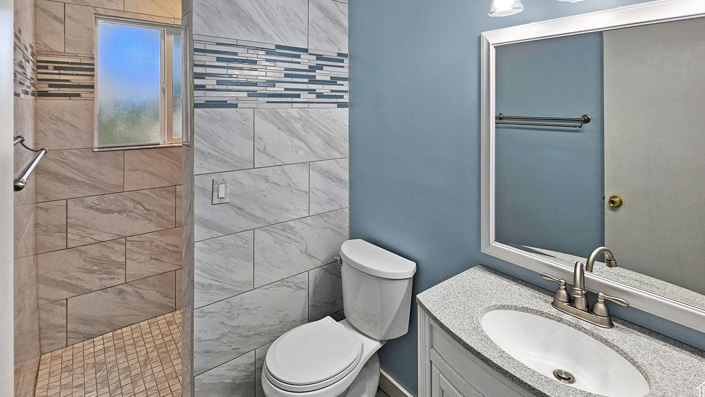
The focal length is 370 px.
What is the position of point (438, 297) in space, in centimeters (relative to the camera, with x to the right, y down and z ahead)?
(29, 33, 126)

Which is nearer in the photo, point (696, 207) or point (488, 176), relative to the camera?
point (696, 207)

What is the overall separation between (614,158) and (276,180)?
137cm

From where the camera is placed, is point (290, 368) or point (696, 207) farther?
point (290, 368)

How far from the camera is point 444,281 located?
1519 millimetres

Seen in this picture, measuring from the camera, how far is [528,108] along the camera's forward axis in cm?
132

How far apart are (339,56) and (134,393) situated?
2140mm

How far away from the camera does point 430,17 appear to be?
159 cm

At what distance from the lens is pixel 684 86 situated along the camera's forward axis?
0.99 m

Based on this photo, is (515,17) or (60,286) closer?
(515,17)

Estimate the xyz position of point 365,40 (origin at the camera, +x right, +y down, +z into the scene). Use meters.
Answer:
(0.07, -0.83, 1.94)

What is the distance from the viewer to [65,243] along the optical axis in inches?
87.7

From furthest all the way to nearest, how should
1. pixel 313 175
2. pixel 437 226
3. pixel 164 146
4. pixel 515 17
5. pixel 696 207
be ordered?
pixel 164 146, pixel 313 175, pixel 437 226, pixel 515 17, pixel 696 207

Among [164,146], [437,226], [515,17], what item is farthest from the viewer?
[164,146]

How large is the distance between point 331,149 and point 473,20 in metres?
0.94

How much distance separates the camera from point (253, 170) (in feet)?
5.78

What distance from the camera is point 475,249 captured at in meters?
1.53

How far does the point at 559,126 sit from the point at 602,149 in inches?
5.9

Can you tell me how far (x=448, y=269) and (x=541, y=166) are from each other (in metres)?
0.59

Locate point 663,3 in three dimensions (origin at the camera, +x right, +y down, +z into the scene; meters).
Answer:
(0.82, -0.52, 0.99)

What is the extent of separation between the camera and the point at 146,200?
8.24 ft

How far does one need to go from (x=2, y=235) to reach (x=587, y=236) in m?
1.40

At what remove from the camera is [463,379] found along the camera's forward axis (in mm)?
1078
